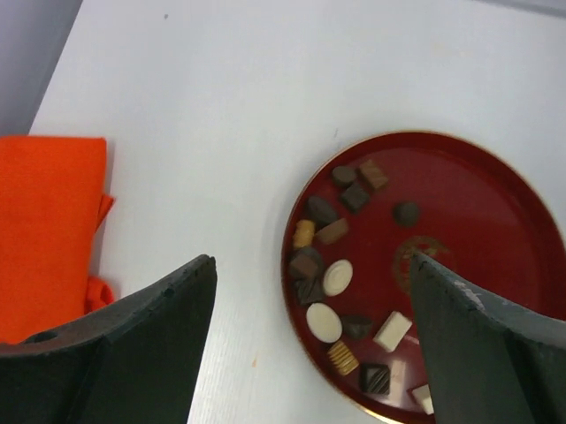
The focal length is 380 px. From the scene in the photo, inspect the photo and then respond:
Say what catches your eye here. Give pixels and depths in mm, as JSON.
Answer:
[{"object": "plate", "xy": [501, 222], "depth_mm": 408}]

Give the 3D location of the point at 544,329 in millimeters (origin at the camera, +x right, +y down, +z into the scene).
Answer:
(51, 23, 70)

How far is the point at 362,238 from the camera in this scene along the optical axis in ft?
1.31

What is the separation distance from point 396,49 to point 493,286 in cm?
30.8

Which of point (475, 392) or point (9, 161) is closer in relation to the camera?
point (475, 392)

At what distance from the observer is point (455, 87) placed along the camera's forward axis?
1.503ft

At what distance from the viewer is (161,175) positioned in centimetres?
42.1

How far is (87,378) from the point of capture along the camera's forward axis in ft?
0.22

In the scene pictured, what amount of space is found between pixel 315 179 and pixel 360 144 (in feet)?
0.21

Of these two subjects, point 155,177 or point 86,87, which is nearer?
point 155,177

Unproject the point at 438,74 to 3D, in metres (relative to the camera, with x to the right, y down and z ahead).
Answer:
(0.195, -0.173, 0.463)

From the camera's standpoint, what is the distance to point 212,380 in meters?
0.36

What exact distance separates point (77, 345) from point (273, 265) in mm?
329

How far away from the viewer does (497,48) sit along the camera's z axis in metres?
0.48

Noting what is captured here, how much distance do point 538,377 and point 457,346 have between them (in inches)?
1.40

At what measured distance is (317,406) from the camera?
1.177ft

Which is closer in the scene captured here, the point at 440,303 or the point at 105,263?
the point at 440,303

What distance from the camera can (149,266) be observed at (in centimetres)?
39.4
